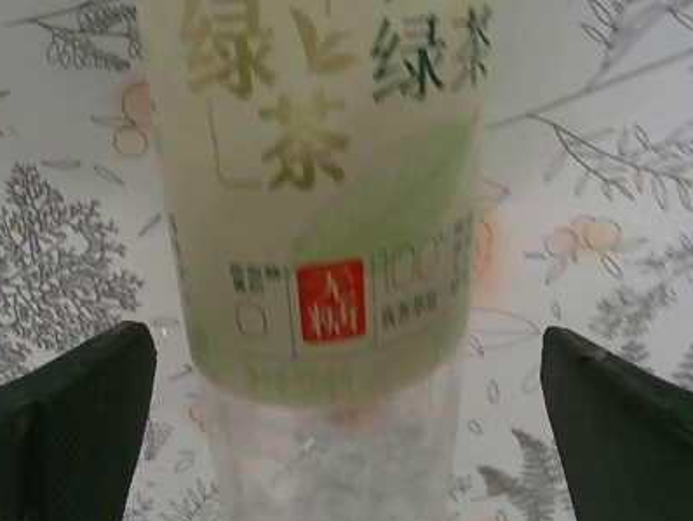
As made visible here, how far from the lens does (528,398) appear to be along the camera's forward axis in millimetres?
209

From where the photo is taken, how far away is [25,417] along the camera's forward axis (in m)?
0.094

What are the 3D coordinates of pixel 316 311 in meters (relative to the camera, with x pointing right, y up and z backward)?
(-0.005, -0.009, -0.122)

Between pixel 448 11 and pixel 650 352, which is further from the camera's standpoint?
pixel 650 352

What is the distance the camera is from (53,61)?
0.519ft

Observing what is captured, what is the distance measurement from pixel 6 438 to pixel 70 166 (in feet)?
0.328

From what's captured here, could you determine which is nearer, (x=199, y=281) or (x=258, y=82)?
(x=258, y=82)

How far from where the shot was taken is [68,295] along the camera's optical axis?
19.4cm

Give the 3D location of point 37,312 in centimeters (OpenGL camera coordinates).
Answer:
(-9.0, -1.5, -19.7)

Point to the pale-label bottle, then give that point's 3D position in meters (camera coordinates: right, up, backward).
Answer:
[310, 94], at (-0.005, 0.025, -0.104)

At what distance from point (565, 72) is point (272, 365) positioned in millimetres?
94

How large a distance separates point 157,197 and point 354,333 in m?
0.078

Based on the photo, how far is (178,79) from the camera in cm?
10.4

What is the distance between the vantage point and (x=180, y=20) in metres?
0.098

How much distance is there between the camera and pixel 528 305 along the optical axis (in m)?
0.191

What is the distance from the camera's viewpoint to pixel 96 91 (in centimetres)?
16.2

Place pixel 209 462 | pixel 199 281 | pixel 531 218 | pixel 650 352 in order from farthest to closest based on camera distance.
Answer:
1. pixel 209 462
2. pixel 650 352
3. pixel 531 218
4. pixel 199 281

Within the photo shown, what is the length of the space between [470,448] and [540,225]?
0.272 feet
